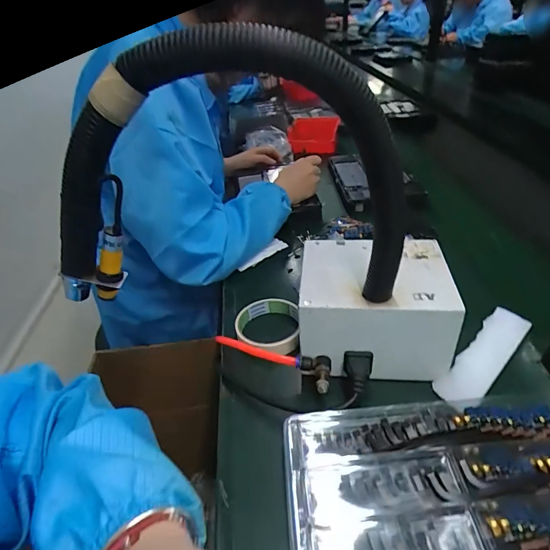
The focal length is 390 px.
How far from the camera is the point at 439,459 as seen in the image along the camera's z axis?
324 millimetres

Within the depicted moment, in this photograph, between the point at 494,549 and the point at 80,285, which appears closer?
the point at 494,549

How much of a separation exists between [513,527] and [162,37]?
1.358 ft

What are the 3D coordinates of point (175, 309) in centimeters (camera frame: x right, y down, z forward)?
(-19.0, 6.6, 74.1)

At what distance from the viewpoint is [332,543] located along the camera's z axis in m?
0.288

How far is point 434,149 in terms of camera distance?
135.4cm

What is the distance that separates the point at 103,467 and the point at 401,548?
0.708ft

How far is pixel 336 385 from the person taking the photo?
1.394 ft

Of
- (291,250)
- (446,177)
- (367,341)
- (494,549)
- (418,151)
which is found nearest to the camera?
(494,549)

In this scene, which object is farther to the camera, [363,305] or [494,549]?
[363,305]

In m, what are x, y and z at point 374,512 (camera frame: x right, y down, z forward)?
(0.076, 0.182, 0.298)

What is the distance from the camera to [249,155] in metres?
0.906

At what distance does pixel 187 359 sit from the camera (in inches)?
31.05

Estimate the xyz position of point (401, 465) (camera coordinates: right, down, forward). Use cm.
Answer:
(10.6, 15.9, 32.3)

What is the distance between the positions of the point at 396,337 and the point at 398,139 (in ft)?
3.234

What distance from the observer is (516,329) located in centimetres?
45.1

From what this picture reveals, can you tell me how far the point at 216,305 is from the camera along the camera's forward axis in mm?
757

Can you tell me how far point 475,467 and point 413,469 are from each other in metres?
0.052

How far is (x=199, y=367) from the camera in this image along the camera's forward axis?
81.1cm

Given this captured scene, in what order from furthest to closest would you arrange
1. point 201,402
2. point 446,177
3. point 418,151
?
point 446,177
point 418,151
point 201,402

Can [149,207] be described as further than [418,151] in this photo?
No

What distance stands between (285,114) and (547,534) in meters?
1.407

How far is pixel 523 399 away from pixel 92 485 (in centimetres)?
36.7
